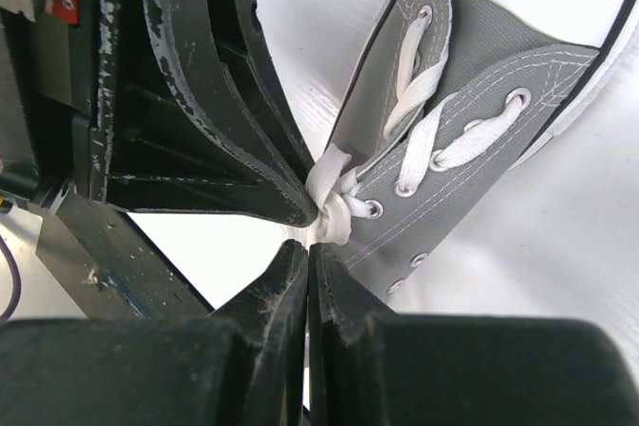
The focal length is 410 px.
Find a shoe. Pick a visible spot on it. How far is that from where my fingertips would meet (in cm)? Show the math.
Where the fingertips would meet: at (308, 247), depth ≈ 14.9 cm
Shoe: at (475, 80), depth ≈ 14.1 cm
Forward = object depth - fingertip depth = 14.1 - 14.9 = -0.8 cm
Right of the fingertips ≈ 5.8 cm
Down from the fingertips ≈ -5.9 cm
Total distance = √(forward² + right² + down²) = √((-0.8)² + 5.8² + (-5.9)²) = 8.3 cm
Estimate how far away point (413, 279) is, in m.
0.22
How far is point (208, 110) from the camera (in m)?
0.10
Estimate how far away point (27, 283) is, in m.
0.44
